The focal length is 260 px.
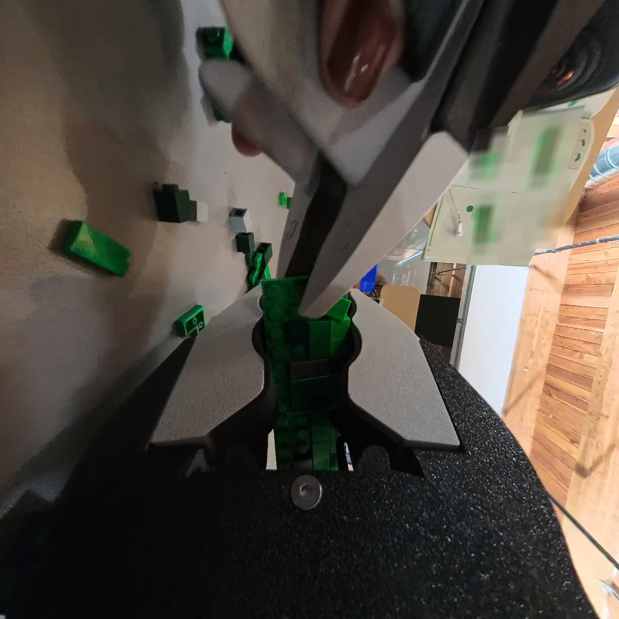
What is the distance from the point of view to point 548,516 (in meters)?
0.050

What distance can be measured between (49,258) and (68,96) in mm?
36

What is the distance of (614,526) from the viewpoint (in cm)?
234.5

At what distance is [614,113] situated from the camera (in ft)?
1.096

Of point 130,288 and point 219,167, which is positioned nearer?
point 130,288

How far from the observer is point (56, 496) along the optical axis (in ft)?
0.222

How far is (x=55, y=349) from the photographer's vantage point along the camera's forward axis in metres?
0.063

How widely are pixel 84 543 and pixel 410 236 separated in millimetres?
4199

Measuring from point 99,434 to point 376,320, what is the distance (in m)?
0.089

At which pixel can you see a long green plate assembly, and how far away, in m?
(307, 353), 0.101 m

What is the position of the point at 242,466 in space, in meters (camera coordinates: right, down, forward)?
(-0.014, 0.033, 0.056)

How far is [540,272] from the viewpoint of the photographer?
3.395 meters

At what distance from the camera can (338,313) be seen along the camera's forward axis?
9.6 cm

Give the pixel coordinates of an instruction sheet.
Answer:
[520, 183]

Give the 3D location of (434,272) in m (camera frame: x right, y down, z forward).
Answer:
(1.931, -0.579, 4.052)

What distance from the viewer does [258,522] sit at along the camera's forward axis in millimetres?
45

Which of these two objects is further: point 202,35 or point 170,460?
point 202,35

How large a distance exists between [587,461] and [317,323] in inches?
143.40
